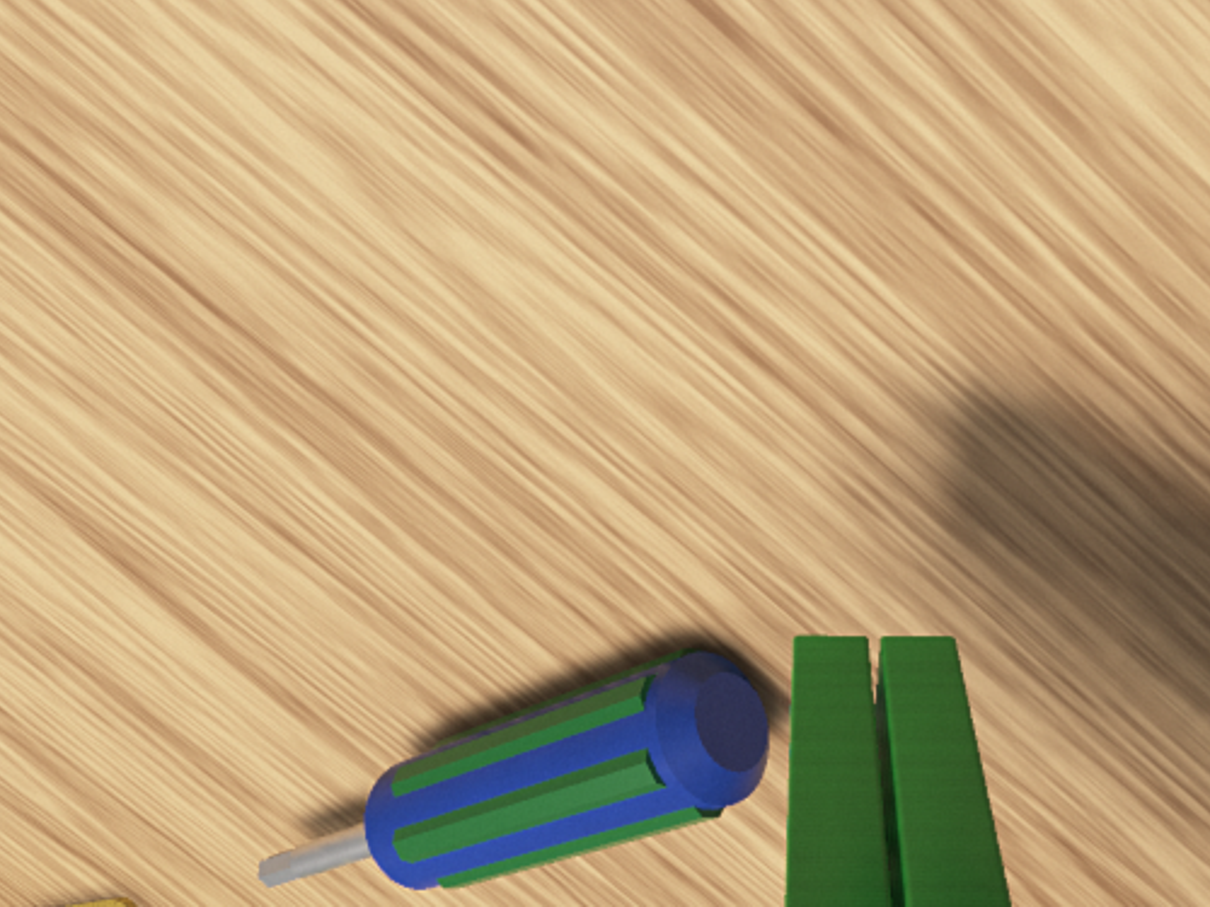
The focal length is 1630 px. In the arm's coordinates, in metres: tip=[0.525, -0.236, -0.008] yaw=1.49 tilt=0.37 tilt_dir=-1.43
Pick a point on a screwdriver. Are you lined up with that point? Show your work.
Screwdriver: pixel (557, 780)
Going straight down, the gripper lands at: (991, 401)
Gap right in the image ≈ -0.040 m
Gap up in the image ≈ -0.058 m
Image right, in the arm's axes = (cos(yaw), sin(yaw)) = (cos(1.49), sin(1.49)) = (0.081, 0.997)
Image up, in the arm's axes = (-sin(yaw), cos(yaw)) = (-0.997, 0.081)
Move = gap right × image right + gap up × image up = -0.040 × (0.081, 0.997) + (-0.058) × (-0.997, 0.081) = (0.055, -0.045) m
Target = tip + move = (0.525, -0.236) + (0.055, -0.045) = (0.580, -0.281) m
Distance to move = √(0.055² + (-0.045)²) = 0.071 m
Lined up (within 0.02 m)? 0.071 ≥ 0.02, so no
